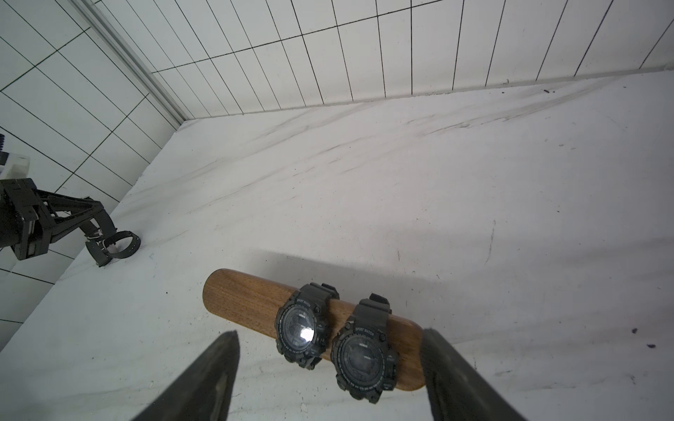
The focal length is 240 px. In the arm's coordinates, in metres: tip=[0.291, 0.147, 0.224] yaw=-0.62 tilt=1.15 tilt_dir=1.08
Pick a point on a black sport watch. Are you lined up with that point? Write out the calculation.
Black sport watch: pixel (303, 328)
Spot straight below the gripper: (370, 376)
Error right in the image ≈ -0.056 m
Error up in the image ≈ 0.035 m
Image right, in the arm's axes = (cos(yaw), sin(yaw)) = (cos(-0.62), sin(-0.62)) = (0.814, -0.581)
Image up, in the arm's axes = (-sin(yaw), cos(yaw)) = (0.581, 0.814)
Move = error right * image right + error up * image up = -0.056 * (0.814, -0.581) + 0.035 * (0.581, 0.814) = (-0.025, 0.061) m
Goal = tip + move = (0.291, 0.147) + (-0.025, 0.061) = (0.266, 0.208) m
Distance to move = sqrt((-0.025)^2 + 0.061^2) = 0.066 m
Lined up (within 0.02 m)? 0.066 >= 0.02, so no
